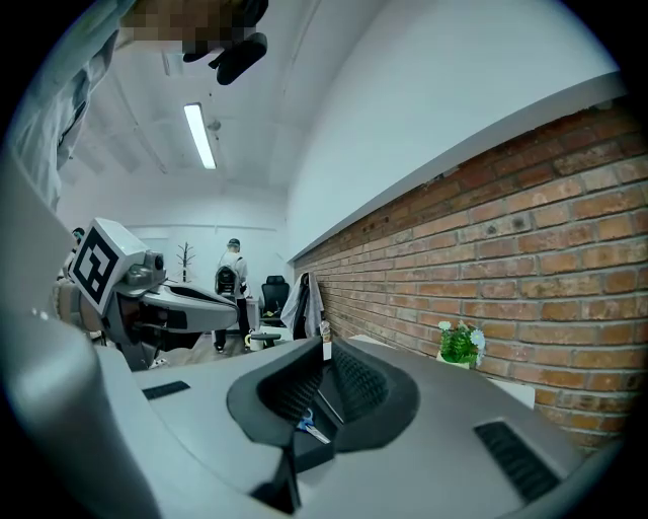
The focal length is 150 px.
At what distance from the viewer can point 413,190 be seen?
0.598 m

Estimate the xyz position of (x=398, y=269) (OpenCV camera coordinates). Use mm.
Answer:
(342, 42, 687)

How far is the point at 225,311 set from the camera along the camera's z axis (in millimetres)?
141

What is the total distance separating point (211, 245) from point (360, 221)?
3.039 metres

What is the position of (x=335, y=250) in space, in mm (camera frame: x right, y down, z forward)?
(77, -83, 1323)

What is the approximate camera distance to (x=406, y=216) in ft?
2.110

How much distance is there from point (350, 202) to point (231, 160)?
2942 mm

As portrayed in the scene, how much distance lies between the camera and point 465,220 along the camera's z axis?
40.2 cm

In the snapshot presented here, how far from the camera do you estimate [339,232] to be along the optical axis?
125.6 centimetres

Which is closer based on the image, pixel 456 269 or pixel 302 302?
pixel 456 269

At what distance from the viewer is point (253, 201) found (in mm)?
3084

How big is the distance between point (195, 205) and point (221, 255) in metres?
1.273

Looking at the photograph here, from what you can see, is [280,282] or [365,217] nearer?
[365,217]

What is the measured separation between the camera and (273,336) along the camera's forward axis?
3.761 ft

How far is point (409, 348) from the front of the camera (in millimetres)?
580

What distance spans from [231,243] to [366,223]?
2.057 meters

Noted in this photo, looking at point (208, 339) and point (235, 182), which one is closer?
point (208, 339)
